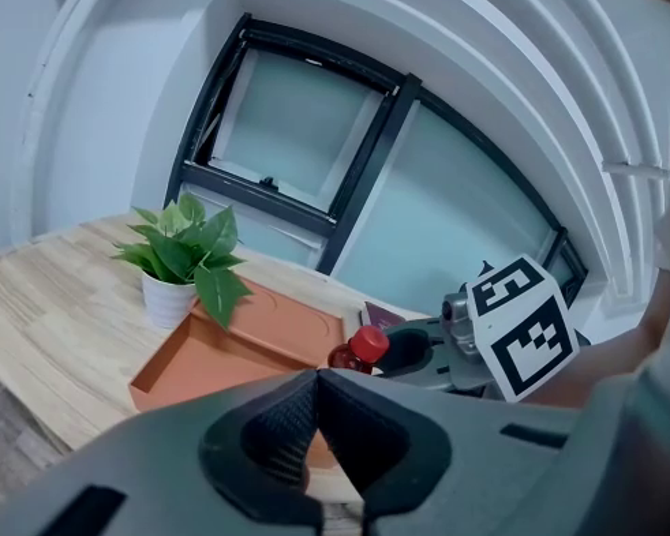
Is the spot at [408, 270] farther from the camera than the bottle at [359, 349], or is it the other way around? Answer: spot at [408, 270]
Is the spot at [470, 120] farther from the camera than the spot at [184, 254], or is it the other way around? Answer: spot at [470, 120]
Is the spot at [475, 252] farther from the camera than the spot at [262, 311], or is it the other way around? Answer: spot at [475, 252]
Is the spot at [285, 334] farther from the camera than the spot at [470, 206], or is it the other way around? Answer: spot at [470, 206]
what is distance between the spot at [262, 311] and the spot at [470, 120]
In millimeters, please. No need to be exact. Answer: 1403
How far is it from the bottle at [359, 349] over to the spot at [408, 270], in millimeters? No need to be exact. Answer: 1192
